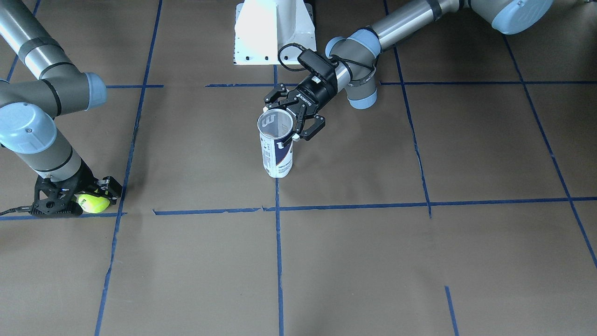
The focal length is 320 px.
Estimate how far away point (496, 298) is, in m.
0.765
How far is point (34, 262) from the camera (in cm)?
75.6
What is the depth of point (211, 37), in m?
1.062
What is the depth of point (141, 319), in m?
0.718
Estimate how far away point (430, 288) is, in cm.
76.7
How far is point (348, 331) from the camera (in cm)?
72.5
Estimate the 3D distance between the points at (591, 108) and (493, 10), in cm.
57.2
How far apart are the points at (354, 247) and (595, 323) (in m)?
0.583
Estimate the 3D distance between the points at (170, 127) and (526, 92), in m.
1.103
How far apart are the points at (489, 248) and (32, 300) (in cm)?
108.7
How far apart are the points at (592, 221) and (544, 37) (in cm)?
66.9
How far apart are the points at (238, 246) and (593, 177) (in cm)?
101.0
